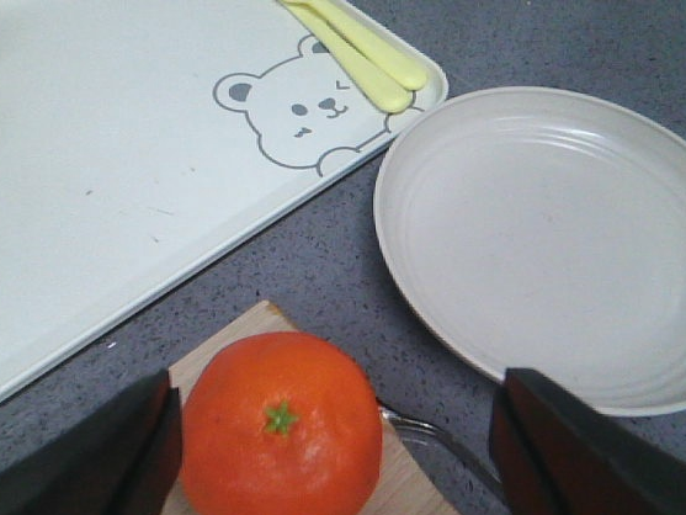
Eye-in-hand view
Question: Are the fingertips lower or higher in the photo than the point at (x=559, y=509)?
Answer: Higher

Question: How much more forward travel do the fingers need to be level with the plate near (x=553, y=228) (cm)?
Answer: Roughly 22.0 centimeters

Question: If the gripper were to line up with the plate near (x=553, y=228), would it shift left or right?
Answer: Right

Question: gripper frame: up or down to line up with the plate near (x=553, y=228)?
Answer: Down

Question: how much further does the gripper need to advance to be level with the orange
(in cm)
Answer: Roughly 6.3 centimeters

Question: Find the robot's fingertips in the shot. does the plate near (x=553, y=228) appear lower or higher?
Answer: Higher

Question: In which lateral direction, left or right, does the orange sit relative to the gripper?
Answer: Left

